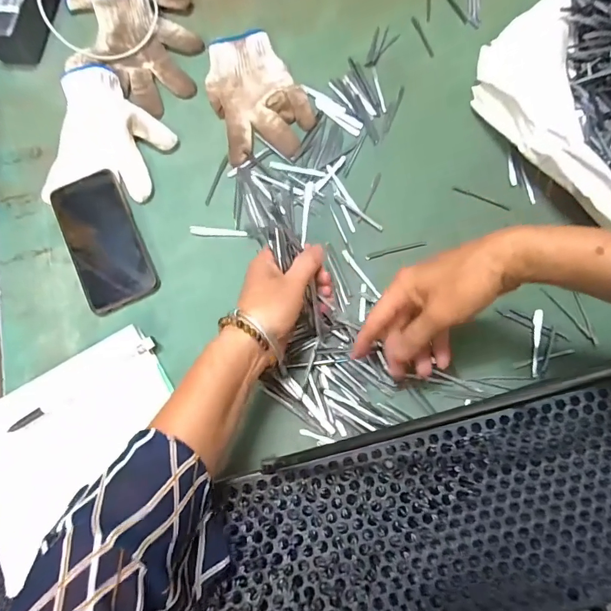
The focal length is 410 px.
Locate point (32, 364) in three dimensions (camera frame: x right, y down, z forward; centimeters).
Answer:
(-28.5, 6.1, 42.7)

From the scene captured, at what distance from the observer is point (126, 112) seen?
0.49 metres

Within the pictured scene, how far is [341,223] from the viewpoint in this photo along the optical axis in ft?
1.50

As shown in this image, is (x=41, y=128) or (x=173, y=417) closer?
(x=173, y=417)

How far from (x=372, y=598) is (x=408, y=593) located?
0.03 m

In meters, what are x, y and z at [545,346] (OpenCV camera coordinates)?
(0.236, 0.040, 0.400)

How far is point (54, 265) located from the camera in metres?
0.46

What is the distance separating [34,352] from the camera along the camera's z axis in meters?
0.43

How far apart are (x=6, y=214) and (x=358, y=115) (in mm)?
435

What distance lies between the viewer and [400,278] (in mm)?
328

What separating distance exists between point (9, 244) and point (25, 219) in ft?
0.11

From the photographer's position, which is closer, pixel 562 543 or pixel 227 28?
pixel 562 543

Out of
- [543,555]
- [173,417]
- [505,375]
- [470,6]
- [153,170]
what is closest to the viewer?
[173,417]

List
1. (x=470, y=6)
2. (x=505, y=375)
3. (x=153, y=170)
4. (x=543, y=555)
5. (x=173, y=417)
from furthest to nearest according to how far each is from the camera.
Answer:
(x=470, y=6) → (x=153, y=170) → (x=505, y=375) → (x=543, y=555) → (x=173, y=417)

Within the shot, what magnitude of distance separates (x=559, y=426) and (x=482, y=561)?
0.12 m

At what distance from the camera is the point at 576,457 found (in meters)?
0.32

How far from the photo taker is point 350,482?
12.48 inches

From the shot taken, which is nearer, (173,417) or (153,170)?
(173,417)

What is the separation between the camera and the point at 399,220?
456mm

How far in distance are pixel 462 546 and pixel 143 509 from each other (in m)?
0.23

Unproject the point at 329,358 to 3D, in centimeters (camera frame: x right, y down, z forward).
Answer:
(2.4, 5.3, 40.9)

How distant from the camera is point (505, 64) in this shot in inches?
18.30

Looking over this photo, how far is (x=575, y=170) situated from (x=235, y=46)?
42.3cm
